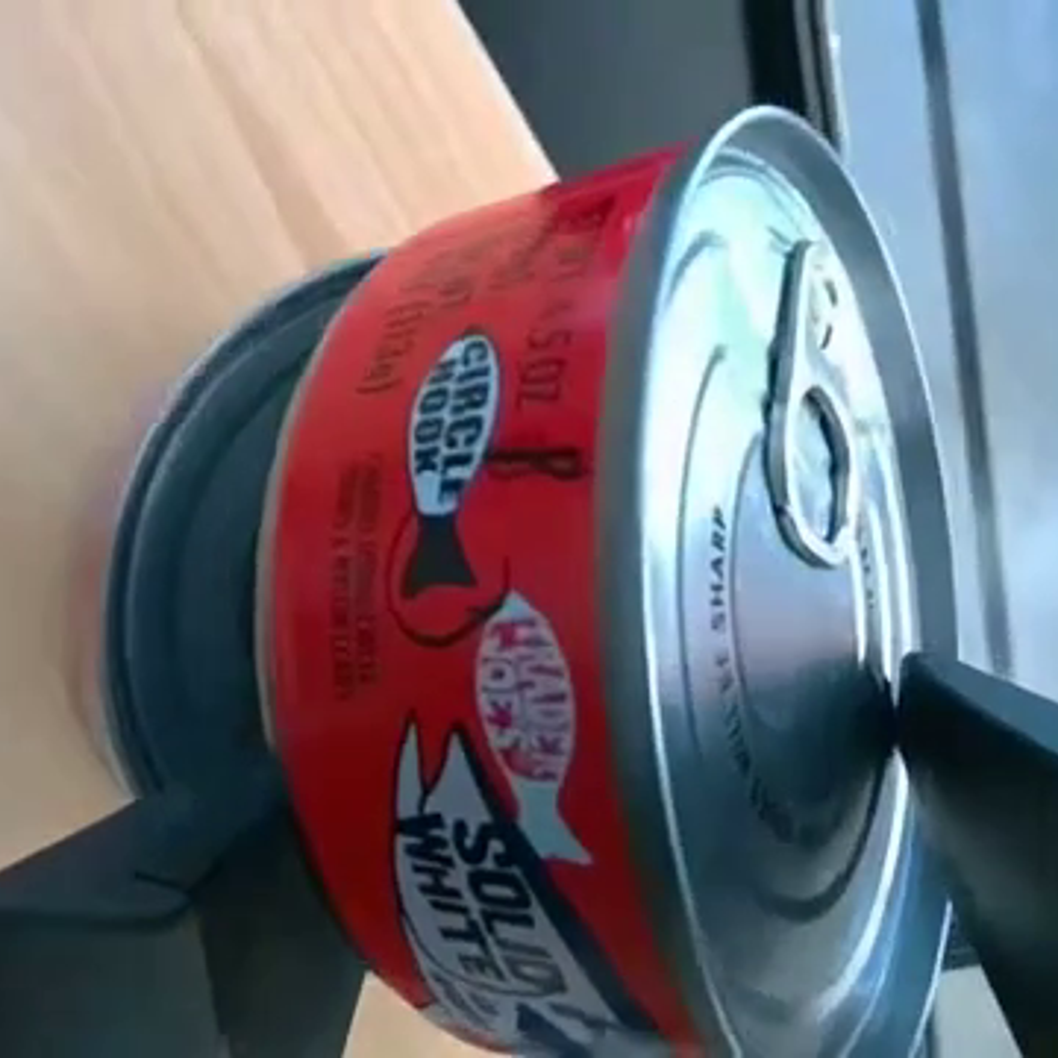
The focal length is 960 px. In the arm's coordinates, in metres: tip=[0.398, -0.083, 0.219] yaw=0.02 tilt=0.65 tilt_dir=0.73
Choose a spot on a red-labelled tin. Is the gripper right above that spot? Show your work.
Red-labelled tin: pixel (559, 586)
Spot straight below the gripper: (665, 694)
Gap right in the image ≈ -0.032 m
Gap up in the image ≈ 0.013 m
Image right, in the arm's axes = (cos(yaw), sin(yaw)) = (cos(0.02), sin(0.02)) = (1.000, 0.020)
Image up, in the arm's axes = (-sin(yaw), cos(yaw)) = (-0.020, 1.000)
Move = gap right × image right + gap up × image up = -0.032 × (1.000, 0.020) + 0.013 × (-0.020, 1.000) = (-0.032, 0.012) m
Goal = tip + move = (0.398, -0.083) + (-0.032, 0.012) = (0.366, -0.071) m
Length of the move = √((-0.032)² + 0.012²) = 0.034 m
Lined up (within 0.02 m)? 0.034 ≥ 0.02, so no
